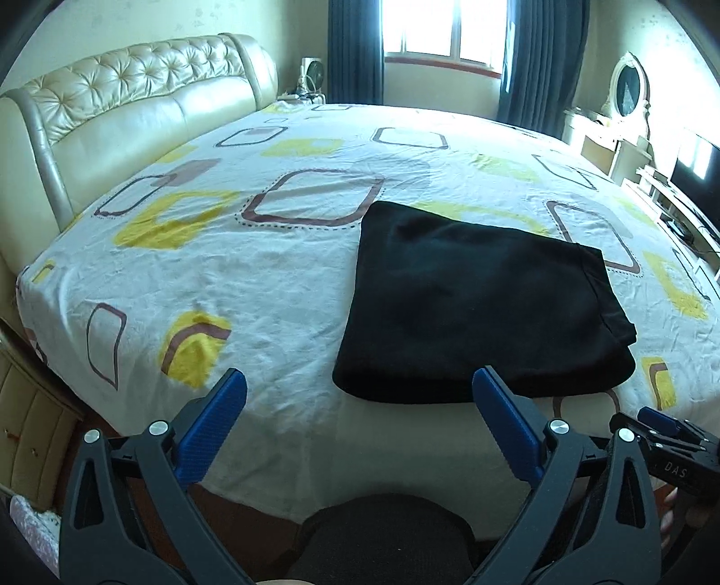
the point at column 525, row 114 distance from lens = 226.5 cm
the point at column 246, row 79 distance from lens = 114.0 cm
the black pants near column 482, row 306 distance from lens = 22.2 cm
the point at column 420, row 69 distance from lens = 233.1 cm
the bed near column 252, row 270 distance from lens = 31.4 cm
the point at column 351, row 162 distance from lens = 58.6 cm
